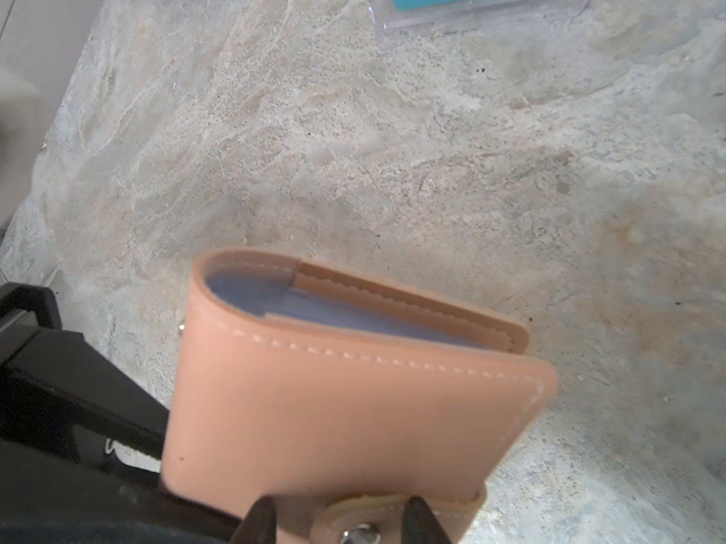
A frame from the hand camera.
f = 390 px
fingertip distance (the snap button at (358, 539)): 0.008 meters
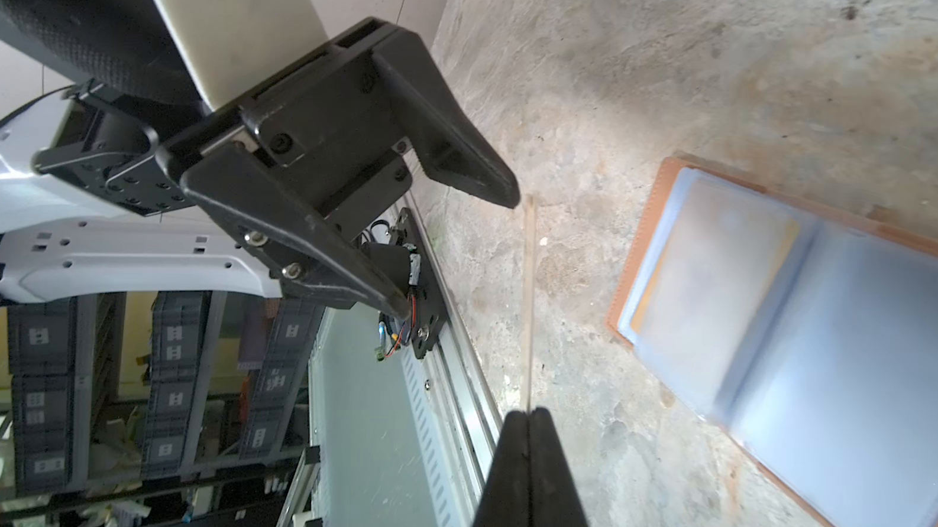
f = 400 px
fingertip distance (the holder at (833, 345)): 0.135 meters
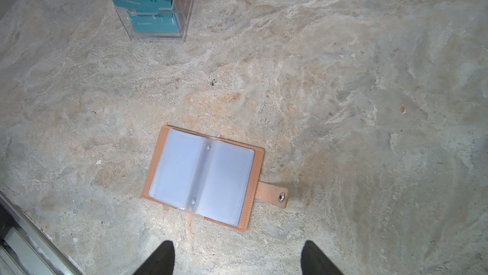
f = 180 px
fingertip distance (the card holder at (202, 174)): 0.165 meters
